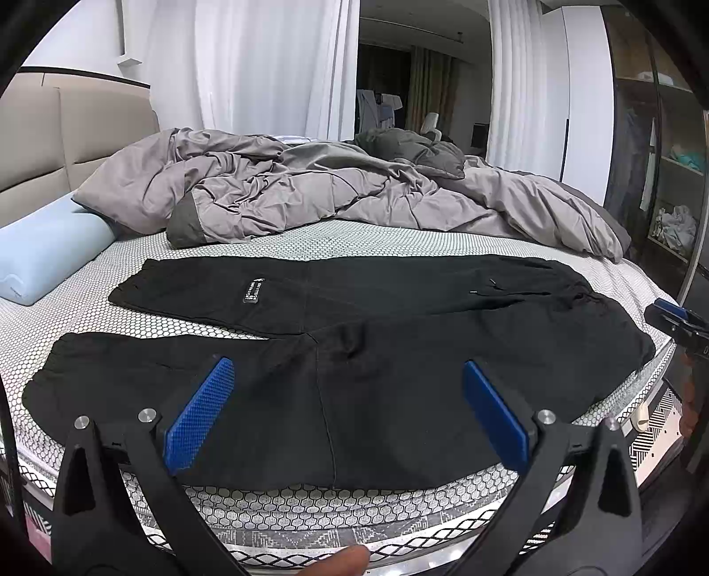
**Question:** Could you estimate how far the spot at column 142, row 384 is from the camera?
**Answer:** 21.3 centimeters

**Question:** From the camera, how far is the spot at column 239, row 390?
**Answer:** 22.3 centimeters

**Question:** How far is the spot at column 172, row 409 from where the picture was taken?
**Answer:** 7.1 centimeters

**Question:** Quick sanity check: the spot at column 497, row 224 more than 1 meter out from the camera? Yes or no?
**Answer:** no

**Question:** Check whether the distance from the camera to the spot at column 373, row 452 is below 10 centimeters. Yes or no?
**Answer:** no

